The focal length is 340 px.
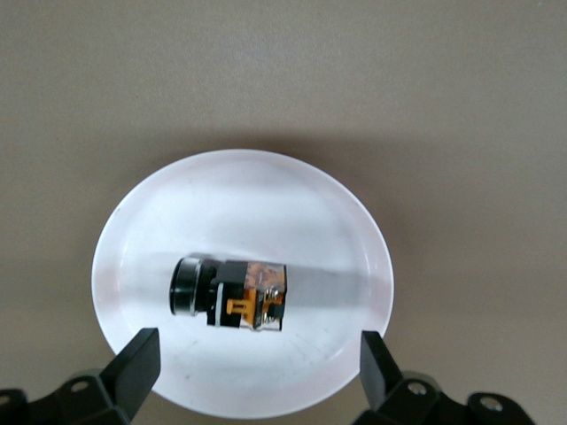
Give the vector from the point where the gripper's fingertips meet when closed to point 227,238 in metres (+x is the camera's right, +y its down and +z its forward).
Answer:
(-0.026, -0.044, 0.054)

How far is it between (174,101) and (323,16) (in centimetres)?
9.5

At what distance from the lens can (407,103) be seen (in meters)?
0.198

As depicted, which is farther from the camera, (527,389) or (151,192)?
(527,389)

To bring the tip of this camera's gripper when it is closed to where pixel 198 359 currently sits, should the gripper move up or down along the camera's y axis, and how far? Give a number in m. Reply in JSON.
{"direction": "down", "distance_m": 0.044}

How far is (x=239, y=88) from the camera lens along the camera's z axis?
0.194m

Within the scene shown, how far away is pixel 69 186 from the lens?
208 millimetres

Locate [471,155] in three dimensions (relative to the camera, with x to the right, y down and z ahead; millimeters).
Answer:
(113, -36, 208)

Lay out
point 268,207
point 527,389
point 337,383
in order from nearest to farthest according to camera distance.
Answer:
point 268,207
point 337,383
point 527,389

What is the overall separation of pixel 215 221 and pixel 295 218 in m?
0.050

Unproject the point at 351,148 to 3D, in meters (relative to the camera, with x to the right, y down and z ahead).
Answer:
(0.039, -0.039, 0.205)

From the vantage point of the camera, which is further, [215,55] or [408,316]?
[408,316]

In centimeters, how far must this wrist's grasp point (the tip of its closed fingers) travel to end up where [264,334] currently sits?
7.9

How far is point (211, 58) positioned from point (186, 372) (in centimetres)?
20.8

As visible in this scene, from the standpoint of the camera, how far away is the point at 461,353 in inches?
9.71

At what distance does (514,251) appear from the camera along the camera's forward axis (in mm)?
226

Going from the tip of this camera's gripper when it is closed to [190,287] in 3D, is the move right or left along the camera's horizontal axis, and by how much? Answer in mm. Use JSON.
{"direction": "left", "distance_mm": 44}

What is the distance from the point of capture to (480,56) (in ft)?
0.630

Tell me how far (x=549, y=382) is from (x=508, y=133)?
19.2cm

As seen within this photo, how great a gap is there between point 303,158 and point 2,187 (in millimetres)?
184

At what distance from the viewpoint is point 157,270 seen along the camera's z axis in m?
0.222

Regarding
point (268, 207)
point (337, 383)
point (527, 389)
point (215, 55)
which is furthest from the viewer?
point (527, 389)

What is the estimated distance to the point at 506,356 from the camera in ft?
0.813

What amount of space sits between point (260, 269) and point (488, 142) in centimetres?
15.9

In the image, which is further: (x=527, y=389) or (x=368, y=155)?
(x=527, y=389)

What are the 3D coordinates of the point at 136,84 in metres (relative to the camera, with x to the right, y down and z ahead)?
(-0.084, -0.073, 0.193)

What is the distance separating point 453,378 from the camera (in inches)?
9.92
